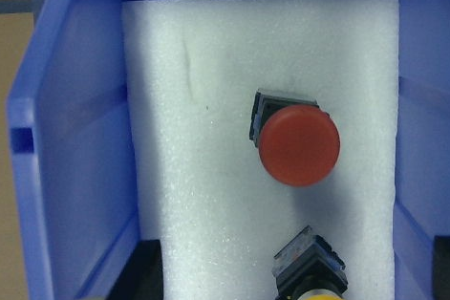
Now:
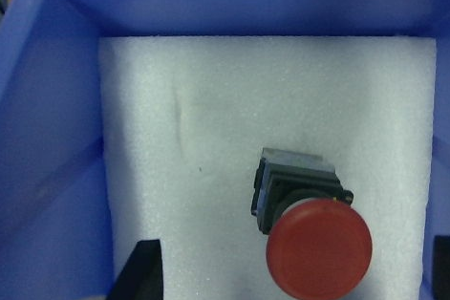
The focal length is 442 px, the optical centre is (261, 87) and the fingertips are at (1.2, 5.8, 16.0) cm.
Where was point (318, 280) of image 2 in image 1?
[298, 165]
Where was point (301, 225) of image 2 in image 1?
[284, 124]
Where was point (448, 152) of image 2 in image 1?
[411, 86]
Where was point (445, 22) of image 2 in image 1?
out of view
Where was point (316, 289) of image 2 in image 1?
[296, 172]
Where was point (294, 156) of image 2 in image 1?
[283, 93]
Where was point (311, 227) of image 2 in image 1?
[292, 125]
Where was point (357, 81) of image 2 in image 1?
[334, 32]
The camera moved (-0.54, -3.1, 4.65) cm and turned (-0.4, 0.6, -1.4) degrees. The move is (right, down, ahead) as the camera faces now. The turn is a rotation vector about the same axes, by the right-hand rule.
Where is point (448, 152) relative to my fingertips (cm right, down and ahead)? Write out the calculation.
In image 1: (411, 86)
Lens distortion: small
Corrected for the turn = (411, 86) rotated by (0.4, -0.6, 1.4) degrees = (406, 87)
Shift in y = 87 - 152 = -65 px
Pixels from centre = 87 - 87 = 0 px
Depth = (focal length * move down - pixels from centre * move ahead) / shift = (442 * (-3.1) - 0 * 4.65) / (-65) = (-1370.2 - 0) / (-65) = -1370.2 / (-65) = 21.1 cm
Right of the camera = (x - centre x) * depth / focal length = (448 - 261) * 21.1 / 442 = 8.9 cm
Down from the camera = (y - centre y) * depth / focal length = (152 - 87) * 21.1 / 442 = 3.1 cm
From the fingertips = (right, down, depth) - fingertips = (8.9, 3.1, 21.1) - (1.2, 5.8, 16.0) = (7.7, -2.7, 5.1) cm
Between the fingers? no
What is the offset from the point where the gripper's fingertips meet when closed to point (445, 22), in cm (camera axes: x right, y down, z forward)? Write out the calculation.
In image 1: out of view, so can't triangulate
Depth by eye ~ 21.3 cm
Right of the camera = (x - centre x) * depth / focal length = (445 - 261) * 21.3 / 442 = 8.9 cm
Down from the camera = (y - centre y) * depth / focal length = (22 - 87) * 21.3 / 442 = -3.1 cm
From the fingertips = (right, down, depth) - fingertips = (8.9, -3.1, 21.3) - (1.2, 5.8, 16.0) = (7.7, -8.9, 5.3) cm
Between the fingers? no
